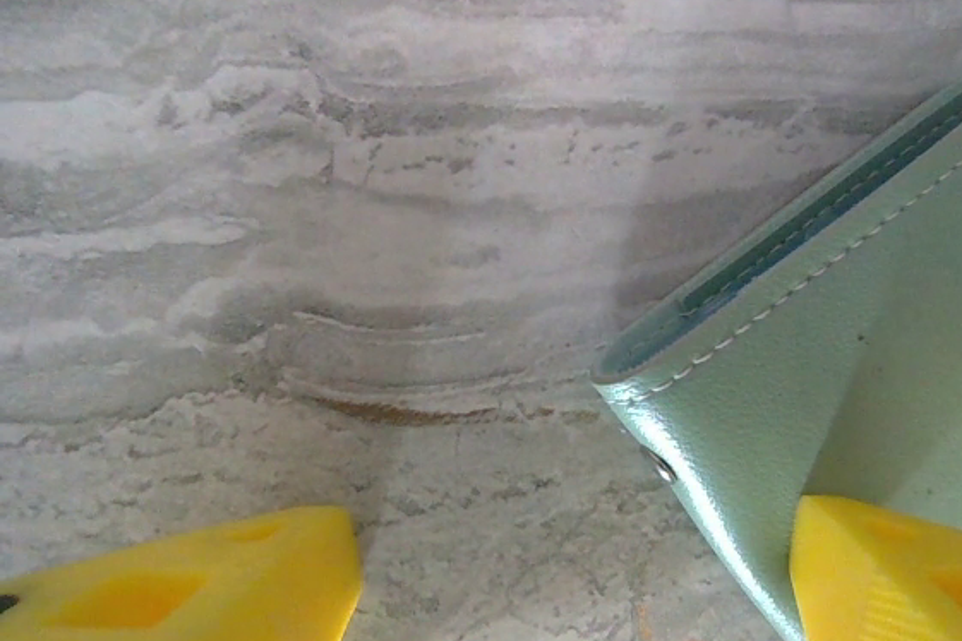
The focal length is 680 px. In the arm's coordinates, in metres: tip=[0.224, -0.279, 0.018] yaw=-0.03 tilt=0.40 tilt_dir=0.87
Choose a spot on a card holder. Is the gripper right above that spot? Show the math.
Card holder: at (889, 348)
Spot straight below the gripper: (555, 512)
Gap right in the image ~ 0.040 m
Gap up in the image ~ 0.026 m
Image right, in the arm's axes = (cos(yaw), sin(yaw)) = (cos(-0.03), sin(-0.03)) = (1.000, -0.030)
Image up, in the arm's axes = (-sin(yaw), cos(yaw)) = (0.030, 1.000)
Move = gap right * image right + gap up * image up = 0.040 * (1.000, -0.030) + 0.026 * (0.030, 1.000) = (0.041, 0.025) m
Goal = tip + move = (0.224, -0.279) + (0.041, 0.025) = (0.265, -0.254) m
Length of the move = sqrt(0.041**2 + 0.025**2) = 0.048 m
Lined up (within 0.02 m)? 0.048 >= 0.02, so no
